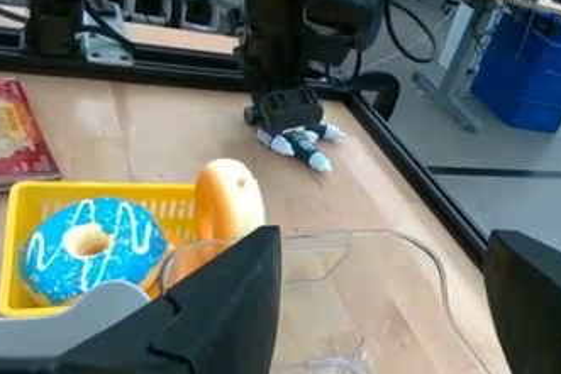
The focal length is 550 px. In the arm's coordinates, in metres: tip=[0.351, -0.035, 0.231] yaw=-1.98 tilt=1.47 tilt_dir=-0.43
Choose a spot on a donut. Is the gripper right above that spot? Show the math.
Donut: at (88, 244)
Going straight down, the gripper lands: below the picture
Offset right in the picture ≈ -0.117 m
Offset up in the picture ≈ 0.178 m
Picture right, in the arm's axes = (cos(yaw), sin(yaw)) = (cos(-1.98), sin(-1.98)) = (-0.398, -0.917)
Picture up, in the arm's axes = (-sin(yaw), cos(yaw)) = (0.917, -0.398)
Move = offset right × picture right + offset up × picture up = -0.117 × (-0.398, -0.917) + 0.178 × (0.917, -0.398) = (0.210, 0.036) m
Goal = tip + move = (0.351, -0.035) + (0.210, 0.036) = (0.561, 0.001) m
Length of the move = √(0.210² + 0.036²) = 0.213 m
Lined up (within 0.02 m)? 0.213 ≥ 0.02, so no
